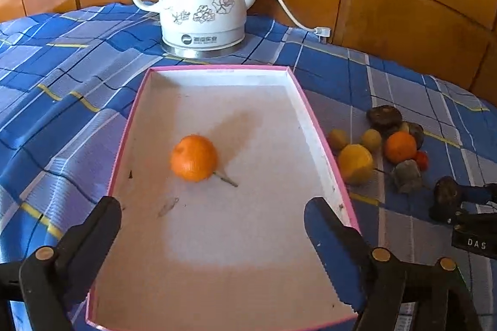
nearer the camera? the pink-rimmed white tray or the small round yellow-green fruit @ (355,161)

the pink-rimmed white tray

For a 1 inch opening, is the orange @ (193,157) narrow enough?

no

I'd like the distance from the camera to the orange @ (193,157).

8.5 inches

